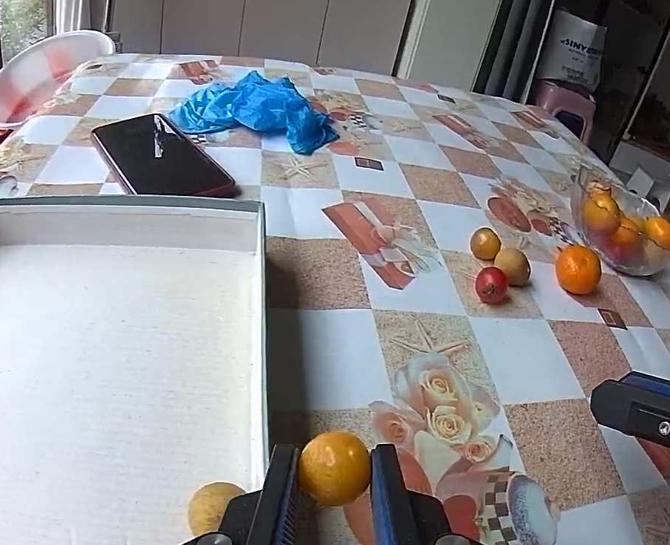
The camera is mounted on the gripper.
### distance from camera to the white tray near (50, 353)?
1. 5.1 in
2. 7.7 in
2. 7.7 in

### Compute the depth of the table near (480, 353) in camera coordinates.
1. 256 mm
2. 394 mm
1. 256 mm

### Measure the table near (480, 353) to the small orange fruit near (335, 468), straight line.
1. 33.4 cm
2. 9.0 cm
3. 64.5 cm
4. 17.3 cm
4. 17.3 cm

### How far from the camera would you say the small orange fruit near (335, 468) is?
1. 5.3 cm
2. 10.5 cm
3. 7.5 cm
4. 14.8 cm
2. 10.5 cm

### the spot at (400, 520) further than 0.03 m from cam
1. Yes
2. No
1. Yes

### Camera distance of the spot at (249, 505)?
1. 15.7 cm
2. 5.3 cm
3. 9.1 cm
3. 9.1 cm

